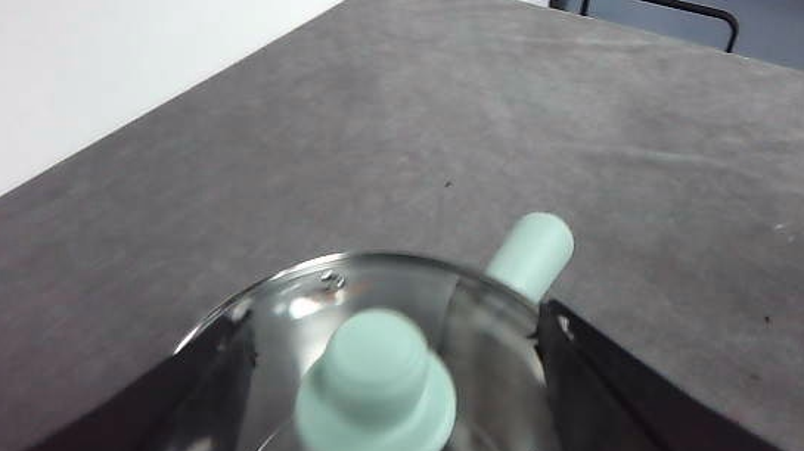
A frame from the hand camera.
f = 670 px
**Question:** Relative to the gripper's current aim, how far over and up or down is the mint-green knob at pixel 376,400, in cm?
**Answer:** left 0.7 centimeters, then down 5.9 centimeters

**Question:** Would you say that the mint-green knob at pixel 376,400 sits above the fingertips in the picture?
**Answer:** no

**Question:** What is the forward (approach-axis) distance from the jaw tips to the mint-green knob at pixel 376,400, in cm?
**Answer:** 5.0 centimeters

